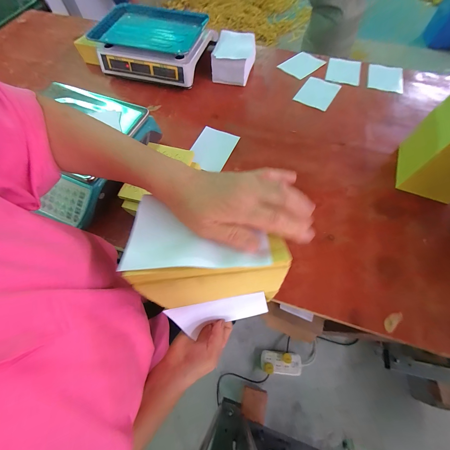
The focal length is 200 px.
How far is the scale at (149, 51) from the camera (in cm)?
69.0
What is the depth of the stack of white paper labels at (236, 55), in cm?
69.5
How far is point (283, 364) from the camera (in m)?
1.076
